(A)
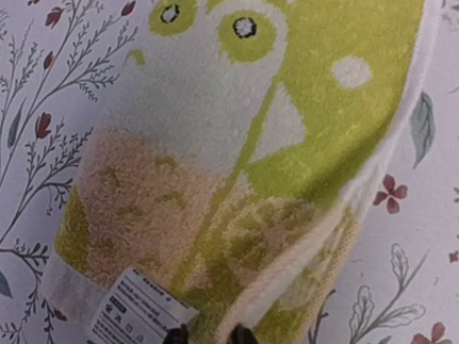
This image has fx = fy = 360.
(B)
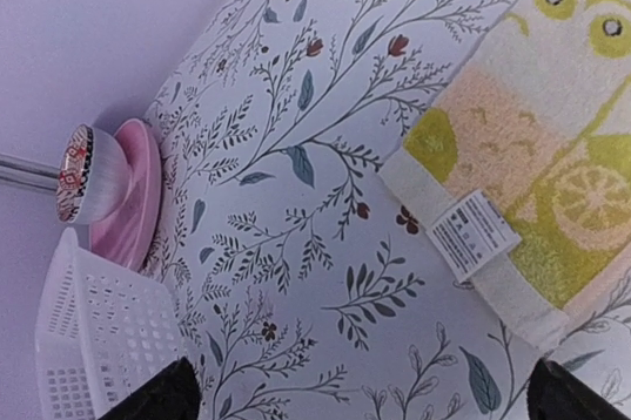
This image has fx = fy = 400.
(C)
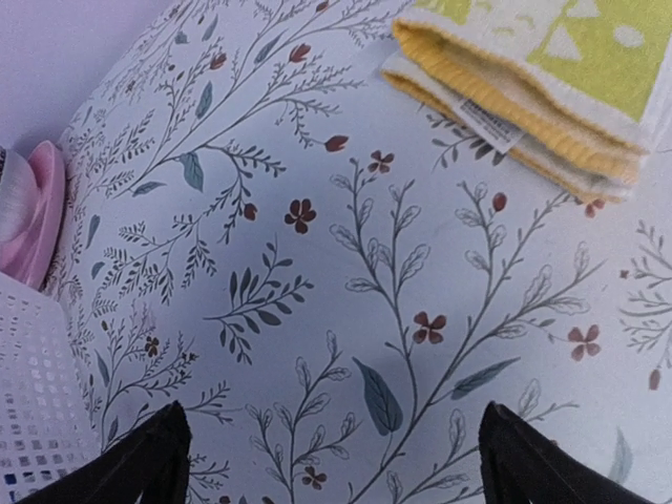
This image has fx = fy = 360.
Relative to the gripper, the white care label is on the right.
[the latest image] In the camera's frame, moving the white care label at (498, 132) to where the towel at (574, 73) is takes 3 cm to the right, 2 cm up and 2 cm back.
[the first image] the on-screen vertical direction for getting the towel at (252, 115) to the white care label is down
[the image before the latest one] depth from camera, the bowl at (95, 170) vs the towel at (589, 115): farther
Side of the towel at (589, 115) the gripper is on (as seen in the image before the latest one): left
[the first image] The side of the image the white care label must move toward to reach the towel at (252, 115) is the right.
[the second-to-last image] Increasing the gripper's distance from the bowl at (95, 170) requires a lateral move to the right.
